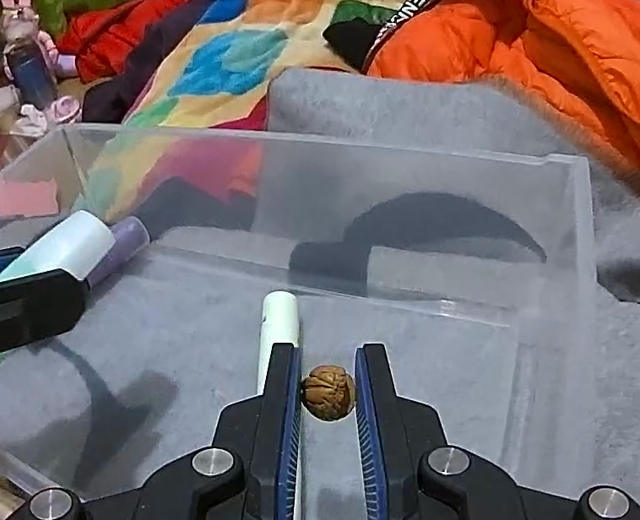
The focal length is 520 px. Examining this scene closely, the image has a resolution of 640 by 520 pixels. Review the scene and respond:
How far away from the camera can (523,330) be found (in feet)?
0.672

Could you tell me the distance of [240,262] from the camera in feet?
0.848

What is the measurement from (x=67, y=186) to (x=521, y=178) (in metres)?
0.229

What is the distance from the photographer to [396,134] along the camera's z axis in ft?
1.034

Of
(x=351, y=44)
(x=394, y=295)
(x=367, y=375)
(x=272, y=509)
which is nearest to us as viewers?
(x=272, y=509)

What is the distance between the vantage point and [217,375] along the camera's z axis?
0.212 meters

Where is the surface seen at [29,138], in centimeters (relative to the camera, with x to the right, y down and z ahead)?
(-56.4, -22.9, 88.2)

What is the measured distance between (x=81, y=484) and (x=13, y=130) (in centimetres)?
95.1

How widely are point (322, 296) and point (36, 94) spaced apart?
1036 mm

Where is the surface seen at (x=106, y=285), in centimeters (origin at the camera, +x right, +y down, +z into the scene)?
(-11.2, 1.4, 26.0)

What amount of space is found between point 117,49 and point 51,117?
22.3 cm

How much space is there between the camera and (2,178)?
0.726 feet

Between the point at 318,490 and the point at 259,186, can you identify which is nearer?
the point at 318,490

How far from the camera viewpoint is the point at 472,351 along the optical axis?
8.01 inches

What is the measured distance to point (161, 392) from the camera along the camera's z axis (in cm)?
20.8

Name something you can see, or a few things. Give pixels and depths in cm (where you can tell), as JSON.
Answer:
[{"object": "clear plastic bin", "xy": [570, 213]}, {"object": "pink bunny toy", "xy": [18, 9], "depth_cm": 92.0}, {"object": "orange padded jacket", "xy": [625, 68], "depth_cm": 30.4}, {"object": "small brown wrinkled walnut", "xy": [328, 391], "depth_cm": 11.7}]

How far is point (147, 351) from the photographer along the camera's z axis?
22.5cm

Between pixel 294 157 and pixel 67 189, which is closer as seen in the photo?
pixel 294 157
